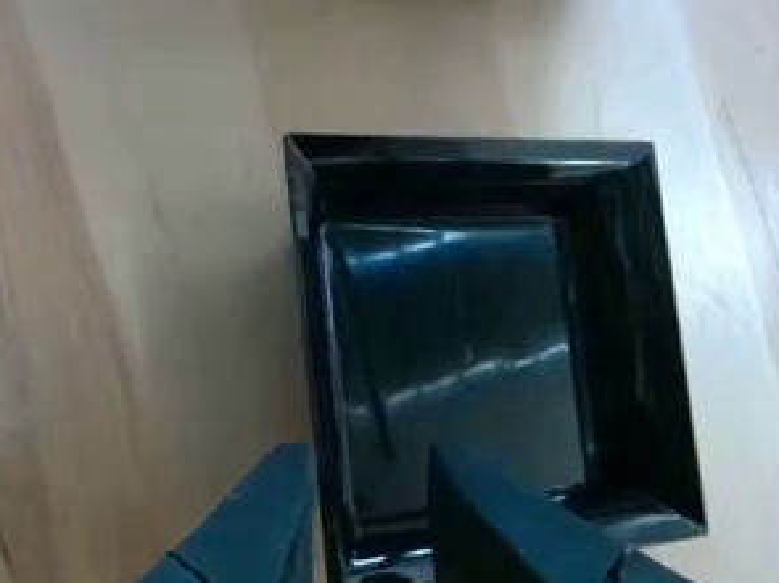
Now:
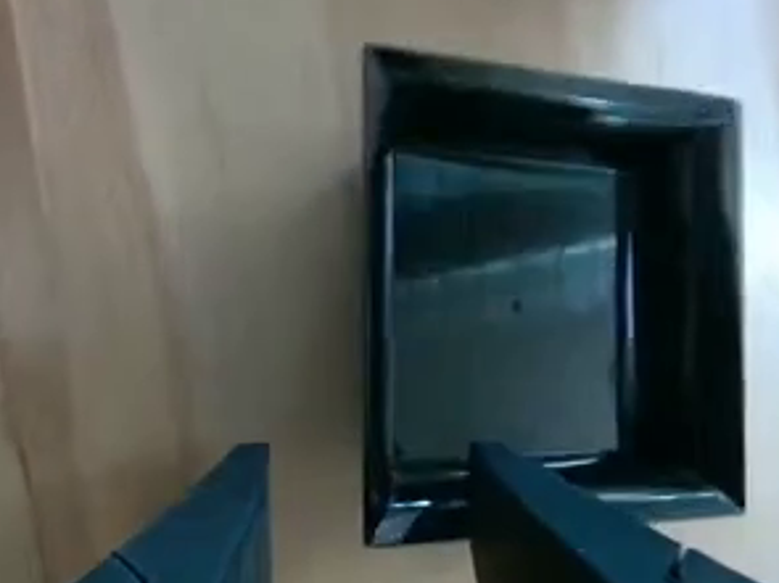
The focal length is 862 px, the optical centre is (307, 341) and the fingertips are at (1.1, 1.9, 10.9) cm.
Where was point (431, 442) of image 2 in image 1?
[390, 496]
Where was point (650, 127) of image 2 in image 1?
[573, 177]
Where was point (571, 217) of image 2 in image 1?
[513, 266]
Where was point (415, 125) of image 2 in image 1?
[346, 200]
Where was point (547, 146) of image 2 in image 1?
[479, 203]
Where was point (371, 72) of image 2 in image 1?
[294, 158]
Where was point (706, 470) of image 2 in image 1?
[660, 492]
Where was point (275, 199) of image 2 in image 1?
[223, 283]
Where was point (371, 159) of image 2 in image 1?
[303, 239]
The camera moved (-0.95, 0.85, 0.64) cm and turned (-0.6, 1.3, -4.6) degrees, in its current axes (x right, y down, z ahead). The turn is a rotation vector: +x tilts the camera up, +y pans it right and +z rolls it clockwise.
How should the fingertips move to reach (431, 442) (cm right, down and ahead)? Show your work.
Same point in image 1: (390, 496)
Lens distortion: small
With the camera's turn undone = (390, 496) rotated by (0.6, -1.3, 4.6) degrees = (358, 492)
Parallax in x = 358 - 431 = -73 px
Pixels from centre = 358 - 307 = 51 px
Depth = (focal length * move right - pixels from centre * move ahead) / parallax = (862 * (-0.95) - 51 * 0.64) / (-73) = (-818.9 - 32.64) / (-73) = -851.54 / (-73) = 11.7 cm
Right of the camera = (x - centre x) * depth / focal length = (431 - 307) * 11.7 / 862 = 1.7 cm
Down from the camera = (y - centre y) * depth / focal length = (442 - 341) * 11.7 / 862 = 1.4 cm
From the fingertips = (right, down, depth) - fingertips = (1.7, 1.4, 11.7) - (1.1, 1.9, 10.9) = (0.6, -0.5, 0.8) cm
Is that point where the fingertips would close? maybe
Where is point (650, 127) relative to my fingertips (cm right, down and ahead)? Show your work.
Same point in image 1: (573, 177)
Lens distortion: small
With the camera's turn undone = (573, 177) rotated by (0.6, -1.3, 4.6) degrees = (565, 190)
Parallax in x = 565 - 650 = -85 px
Pixels from centre = 565 - 307 = 258 px
Depth = (focal length * move right - pixels from centre * move ahead) / parallax = (862 * (-0.95) - 258 * 0.64) / (-85) = (-818.9 - 165.12) / (-85) = -984.02 / (-85) = 11.6 cm
Right of the camera = (x - centre x) * depth / focal length = (650 - 307) * 11.6 / 862 = 4.6 cm
Down from the camera = (y - centre y) * depth / focal length = (127 - 341) * 11.6 / 862 = -2.9 cm
From the fingertips = (right, down, depth) - fingertips = (4.6, -2.9, 11.6) - (1.1, 1.9, 10.9) = (3.5, -4.8, 0.7) cm
Is that point where the fingertips would close? no
